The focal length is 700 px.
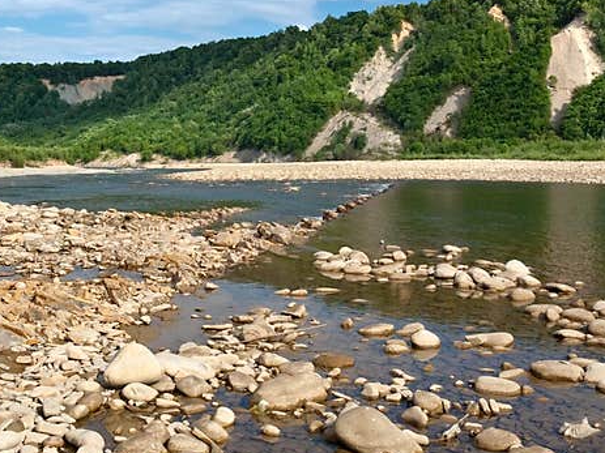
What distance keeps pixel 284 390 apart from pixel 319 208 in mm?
20949

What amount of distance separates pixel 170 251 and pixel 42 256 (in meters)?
2.83

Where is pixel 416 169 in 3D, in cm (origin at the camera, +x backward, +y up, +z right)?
(-5422, 432, 843)

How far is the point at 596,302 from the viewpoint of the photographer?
12.2 m

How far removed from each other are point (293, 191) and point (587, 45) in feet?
181

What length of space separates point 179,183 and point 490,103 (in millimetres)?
44741

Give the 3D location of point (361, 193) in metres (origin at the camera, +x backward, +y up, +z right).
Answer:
(-35.39, 1.61, 2.84)

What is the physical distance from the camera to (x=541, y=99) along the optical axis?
7450cm

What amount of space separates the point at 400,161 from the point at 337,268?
165 feet

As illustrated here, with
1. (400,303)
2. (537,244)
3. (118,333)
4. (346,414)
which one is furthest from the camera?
(537,244)

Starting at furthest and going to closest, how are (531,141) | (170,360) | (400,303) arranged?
(531,141) > (400,303) > (170,360)

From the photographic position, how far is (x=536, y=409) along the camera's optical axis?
7514 millimetres

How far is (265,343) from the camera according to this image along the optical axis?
9.49 m

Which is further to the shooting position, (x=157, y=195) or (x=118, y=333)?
(x=157, y=195)

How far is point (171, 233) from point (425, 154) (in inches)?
2175

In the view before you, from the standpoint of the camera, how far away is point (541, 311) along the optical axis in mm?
11472

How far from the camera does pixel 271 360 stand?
8.51 metres

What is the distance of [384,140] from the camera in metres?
81.6

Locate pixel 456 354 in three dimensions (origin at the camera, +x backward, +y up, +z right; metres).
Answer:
(-9.38, -1.67, 1.98)

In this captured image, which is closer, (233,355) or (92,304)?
(233,355)

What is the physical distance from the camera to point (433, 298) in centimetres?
1266

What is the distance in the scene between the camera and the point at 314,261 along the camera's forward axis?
631 inches
